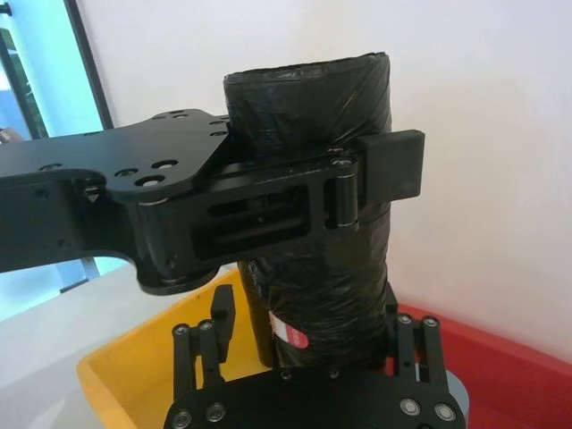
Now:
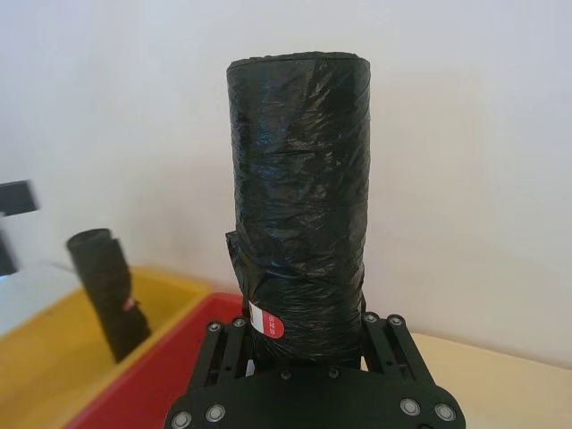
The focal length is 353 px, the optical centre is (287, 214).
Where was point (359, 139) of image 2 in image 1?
on the gripper
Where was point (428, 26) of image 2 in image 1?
out of view
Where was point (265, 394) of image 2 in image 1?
on the gripper
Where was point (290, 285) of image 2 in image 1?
on the gripper
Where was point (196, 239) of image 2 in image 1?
hidden
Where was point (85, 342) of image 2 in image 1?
hidden
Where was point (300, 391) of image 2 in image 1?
on the gripper
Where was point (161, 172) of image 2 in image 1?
hidden
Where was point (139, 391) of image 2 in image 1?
hidden
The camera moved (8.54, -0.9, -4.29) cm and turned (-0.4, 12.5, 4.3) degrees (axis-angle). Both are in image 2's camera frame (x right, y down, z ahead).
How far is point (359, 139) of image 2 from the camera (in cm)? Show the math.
Same point in image 1: it moves with the camera, so can't triangulate
Depth by eye ≈ 9.9 cm
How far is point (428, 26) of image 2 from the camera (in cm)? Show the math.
Same point in image 1: out of view, so can't triangulate
Depth by eye ≈ 23.1 cm
